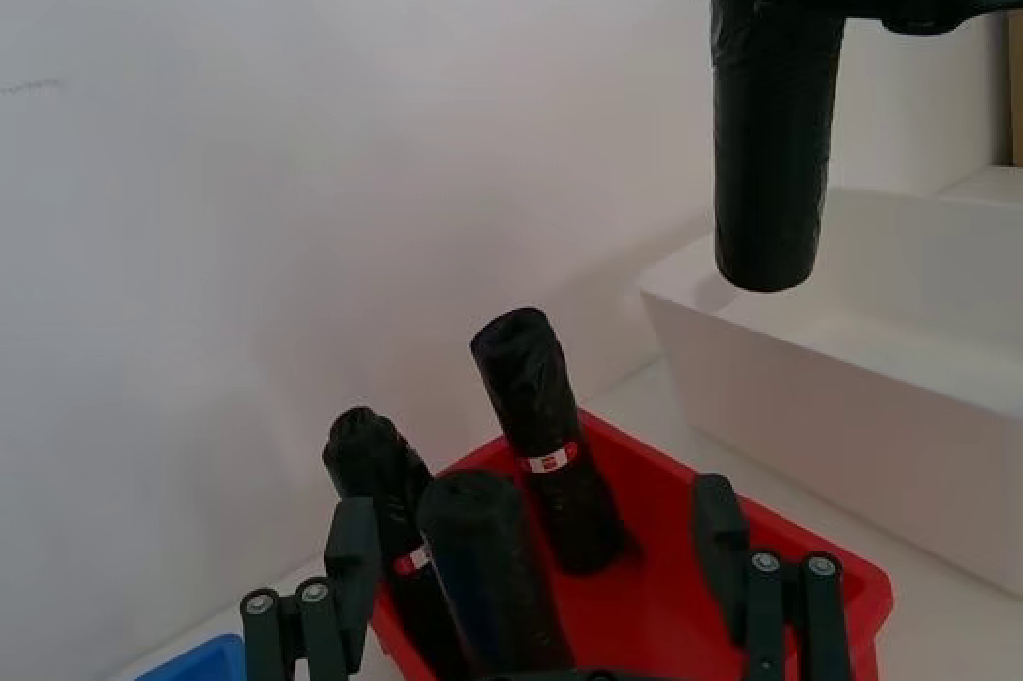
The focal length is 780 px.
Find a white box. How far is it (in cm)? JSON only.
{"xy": [884, 381], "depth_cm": 36.2}
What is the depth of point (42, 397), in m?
0.44
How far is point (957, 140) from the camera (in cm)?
82.0
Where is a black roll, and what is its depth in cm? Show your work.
Position in the image: (519, 356)
Edges: (516, 455), (582, 430)
Size in the image = sqrt((582 - 516)^2 + (455 - 430)^2) = 71 px
Actual size ≈ 3.9 cm
Distance from the camera = focal length * actual size / size in the image = 780 * 3.9 / 71 = 42.8 cm
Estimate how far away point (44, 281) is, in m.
0.43
